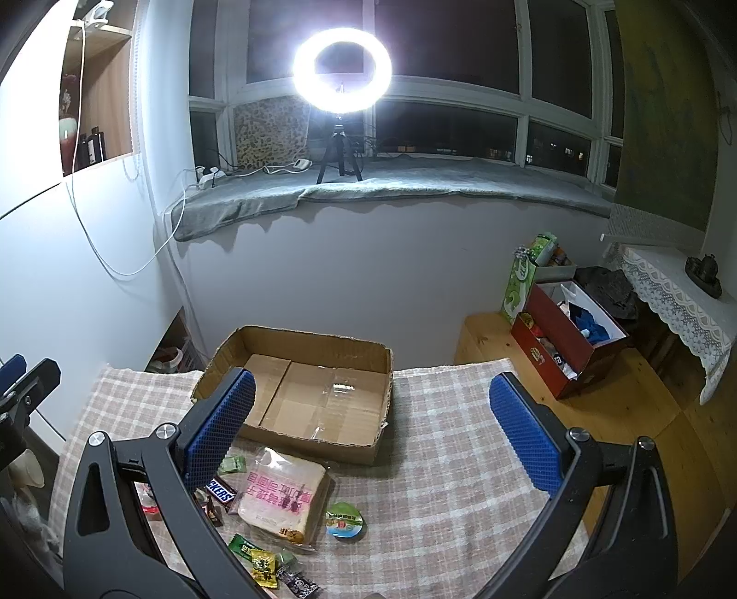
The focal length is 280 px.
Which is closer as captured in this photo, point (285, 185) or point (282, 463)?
point (282, 463)

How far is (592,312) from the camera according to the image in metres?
0.67

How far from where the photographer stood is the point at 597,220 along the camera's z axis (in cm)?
77.8

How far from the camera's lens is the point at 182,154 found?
2.410ft

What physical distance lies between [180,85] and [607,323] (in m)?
1.56

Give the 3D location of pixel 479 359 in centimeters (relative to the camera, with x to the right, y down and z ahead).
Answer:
(33.8, 21.0, 81.2)

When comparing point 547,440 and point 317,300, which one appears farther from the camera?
point 317,300

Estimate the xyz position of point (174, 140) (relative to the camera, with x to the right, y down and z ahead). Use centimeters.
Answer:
(-63.8, -49.2, 66.9)

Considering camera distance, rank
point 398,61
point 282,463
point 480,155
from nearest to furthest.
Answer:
point 282,463
point 398,61
point 480,155

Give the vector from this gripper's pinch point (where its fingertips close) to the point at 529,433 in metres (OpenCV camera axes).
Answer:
(0.052, 0.011, -0.055)

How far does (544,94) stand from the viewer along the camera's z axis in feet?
3.72

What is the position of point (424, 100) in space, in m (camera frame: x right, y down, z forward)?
(0.272, -0.960, 1.181)

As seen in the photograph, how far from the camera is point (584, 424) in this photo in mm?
530

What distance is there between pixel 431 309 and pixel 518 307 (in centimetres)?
29.4

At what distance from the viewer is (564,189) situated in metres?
0.92

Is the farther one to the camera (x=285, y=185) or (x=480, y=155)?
(x=480, y=155)

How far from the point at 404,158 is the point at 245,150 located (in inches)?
30.12

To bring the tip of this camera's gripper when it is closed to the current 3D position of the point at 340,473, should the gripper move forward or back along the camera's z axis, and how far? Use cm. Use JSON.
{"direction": "forward", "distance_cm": 16.6}

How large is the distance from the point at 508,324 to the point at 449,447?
0.69 meters

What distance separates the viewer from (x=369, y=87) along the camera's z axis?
0.63 meters

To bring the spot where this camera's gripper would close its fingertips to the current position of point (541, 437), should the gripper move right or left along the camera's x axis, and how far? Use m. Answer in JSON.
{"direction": "right", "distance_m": 0.052}

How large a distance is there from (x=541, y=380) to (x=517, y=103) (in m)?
1.44

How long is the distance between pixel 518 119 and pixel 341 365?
1.63 meters

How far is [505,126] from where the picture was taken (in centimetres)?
127.7

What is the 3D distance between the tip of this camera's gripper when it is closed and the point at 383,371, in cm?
30.9

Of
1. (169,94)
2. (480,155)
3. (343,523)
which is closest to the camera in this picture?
(343,523)

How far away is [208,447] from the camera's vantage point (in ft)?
0.22
